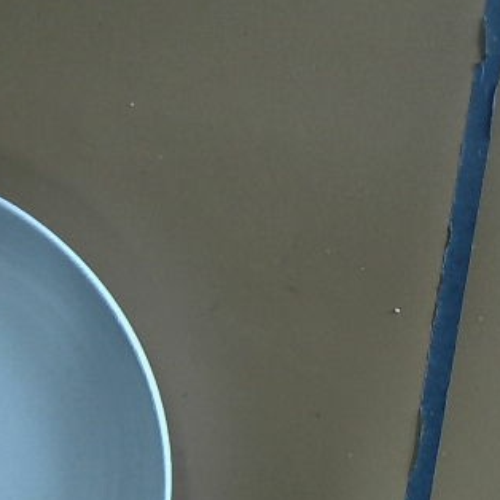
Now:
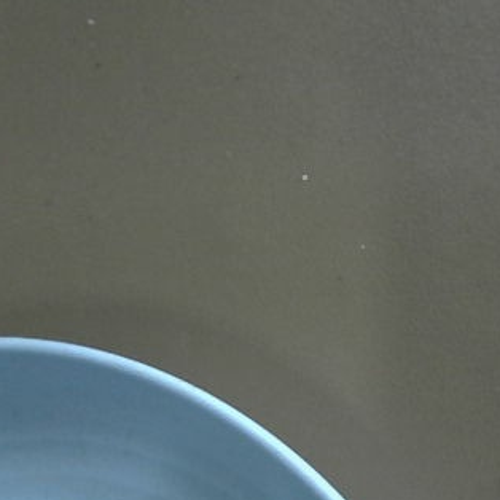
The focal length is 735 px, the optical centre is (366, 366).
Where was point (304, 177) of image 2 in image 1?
[132, 104]
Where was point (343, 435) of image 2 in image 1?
[130, 265]
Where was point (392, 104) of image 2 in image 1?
[191, 72]
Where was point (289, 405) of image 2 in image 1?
[101, 241]
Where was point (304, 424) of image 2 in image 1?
[109, 254]
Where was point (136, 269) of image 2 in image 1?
[17, 135]
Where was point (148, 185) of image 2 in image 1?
[32, 82]
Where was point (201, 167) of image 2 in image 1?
[68, 79]
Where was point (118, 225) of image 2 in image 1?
[9, 103]
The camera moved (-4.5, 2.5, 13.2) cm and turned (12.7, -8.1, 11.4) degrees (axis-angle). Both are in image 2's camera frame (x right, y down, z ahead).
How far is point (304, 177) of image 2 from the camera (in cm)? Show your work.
Match in image 1: (132, 104)
Lens distortion: small
Corrected for the turn = (132, 104) rotated by (-12.7, 8.1, -11.4) degrees = (222, 319)
Shift in y = 319 - 177 = 142 px
Pixels from centre = 319 - 366 = -47 px
Depth = (focal length × move down - pixels from centre × move ahead) / shift = (735 × 2.5 - (-47) × 13.2) / 142 = (1837.5 - (-620.4)) / 142 = 2457.9 / 142 = 17.3 cm
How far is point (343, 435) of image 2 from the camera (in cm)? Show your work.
Match in image 1: (130, 265)
Lens distortion: small
Corrected for the turn = (130, 265) rotated by (-12.7, 8.1, -11.4) degrees = (241, 465)
Shift in x = 241 - 343 = -102 px
Pixels from centre = 241 - 366 = -125 px
Depth = (focal length × move right - pixels from centre × move ahead) / shift = (735 × (-4.5) - (-125) × 13.2) / (-102) = (-3307.5 - (-1650)) / (-102) = -1657.5 / (-102) = 16.2 cm
